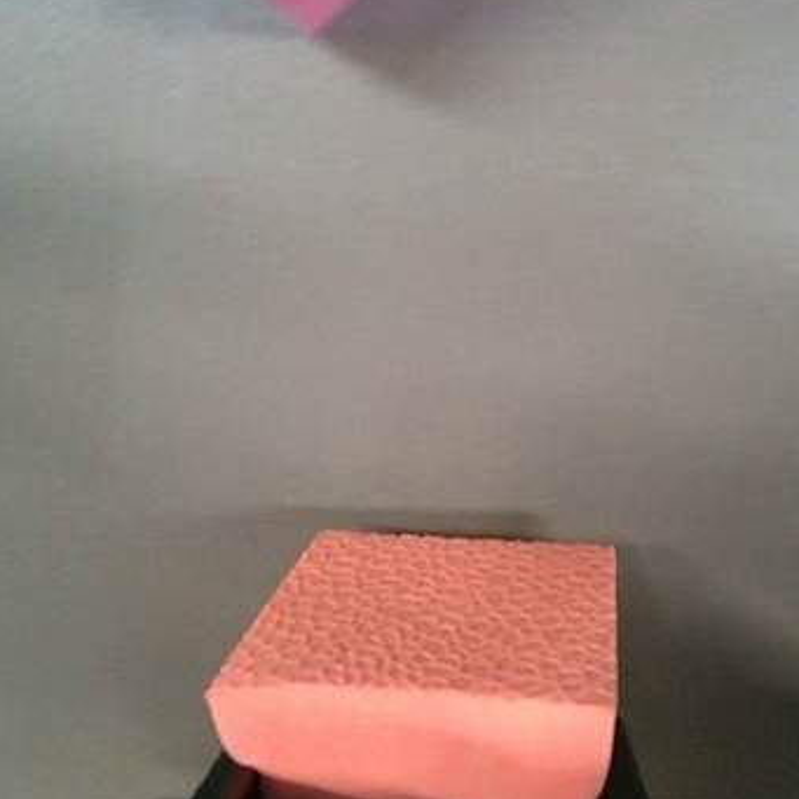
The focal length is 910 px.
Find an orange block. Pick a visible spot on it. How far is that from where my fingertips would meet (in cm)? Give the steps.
Where the fingertips would meet: pixel (433, 789), depth ~ 16.4 cm
Orange block: pixel (418, 694), depth ~ 12.6 cm
Forward = object depth - fingertip depth = 12.6 - 16.4 = -3.8 cm
Right of the fingertips ~ 0.0 cm
Down from the fingertips ~ -2.8 cm
Straight-line distance = sqrt(forward**2 + right**2 + down**2) = sqrt((-3.8)**2 + 0.0**2 + (-2.8)**2) = 4.7 cm
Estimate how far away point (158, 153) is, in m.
0.186
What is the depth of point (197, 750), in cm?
22.0
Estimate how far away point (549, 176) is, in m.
0.185
